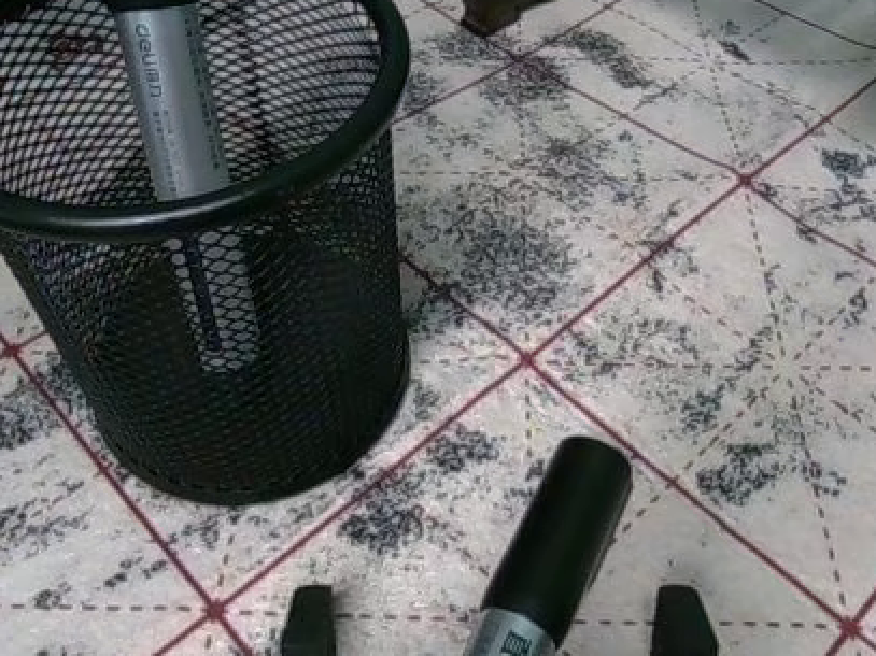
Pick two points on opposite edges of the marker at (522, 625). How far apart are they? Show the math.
Real span ~ 1.7 cm
Edges: (482, 606), (560, 643)
Apparent span = sqrt((560 - 482)**2 + (643 - 606)**2) = 86 px
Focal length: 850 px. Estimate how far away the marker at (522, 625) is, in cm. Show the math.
Distance = focal length * real span / apparent span = 850 * 1.7 / 86 = 16.8 cm
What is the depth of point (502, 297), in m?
0.239
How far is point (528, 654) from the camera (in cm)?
16.5
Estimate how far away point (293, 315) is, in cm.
16.0
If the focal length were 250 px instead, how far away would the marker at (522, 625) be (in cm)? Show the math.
Distance = focal length * real span / apparent span = 250 * 1.7 / 86 = 4.9 cm
